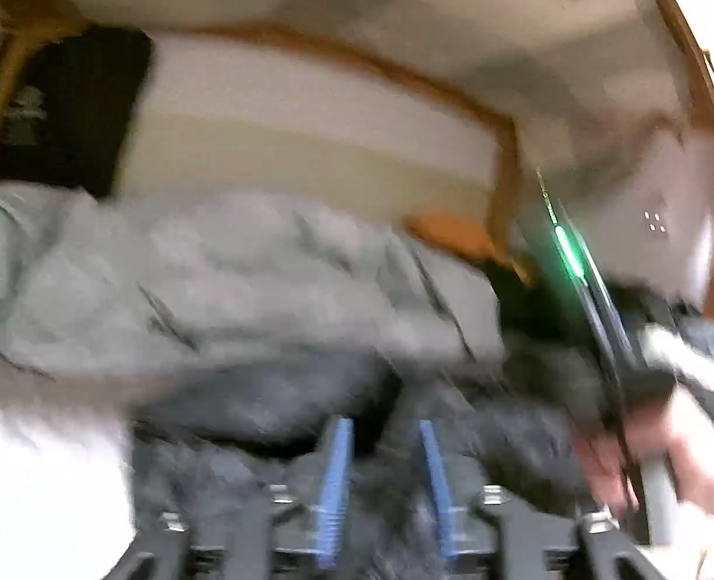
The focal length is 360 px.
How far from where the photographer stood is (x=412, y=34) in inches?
32.70

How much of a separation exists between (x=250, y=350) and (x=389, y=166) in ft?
3.09

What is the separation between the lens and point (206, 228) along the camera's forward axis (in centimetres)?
65.7

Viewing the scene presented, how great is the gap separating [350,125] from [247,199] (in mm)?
651

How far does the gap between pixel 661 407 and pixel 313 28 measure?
1199mm

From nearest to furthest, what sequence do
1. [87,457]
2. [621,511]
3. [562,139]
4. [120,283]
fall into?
[621,511] → [87,457] → [120,283] → [562,139]

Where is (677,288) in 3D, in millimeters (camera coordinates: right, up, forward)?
(1032, 44, 818)

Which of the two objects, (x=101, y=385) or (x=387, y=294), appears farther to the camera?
(x=387, y=294)

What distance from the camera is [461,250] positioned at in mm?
1236

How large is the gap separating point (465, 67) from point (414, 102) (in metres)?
0.33

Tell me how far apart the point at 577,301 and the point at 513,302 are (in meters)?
1.04

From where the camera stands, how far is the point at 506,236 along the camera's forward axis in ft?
4.86

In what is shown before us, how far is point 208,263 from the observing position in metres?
0.64

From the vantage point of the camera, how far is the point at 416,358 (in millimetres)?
725

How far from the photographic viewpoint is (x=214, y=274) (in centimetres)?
61.7

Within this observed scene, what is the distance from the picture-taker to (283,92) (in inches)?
41.76

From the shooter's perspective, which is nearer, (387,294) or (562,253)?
(562,253)

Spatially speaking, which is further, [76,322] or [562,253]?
[76,322]

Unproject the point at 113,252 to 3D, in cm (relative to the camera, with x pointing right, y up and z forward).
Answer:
(-46.6, 8.7, 57.0)

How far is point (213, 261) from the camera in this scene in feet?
2.12

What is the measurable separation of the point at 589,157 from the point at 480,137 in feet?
1.70

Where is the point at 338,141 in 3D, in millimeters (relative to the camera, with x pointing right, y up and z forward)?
(-69, 523, 1188)

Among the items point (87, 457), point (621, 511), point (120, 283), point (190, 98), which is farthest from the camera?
point (190, 98)
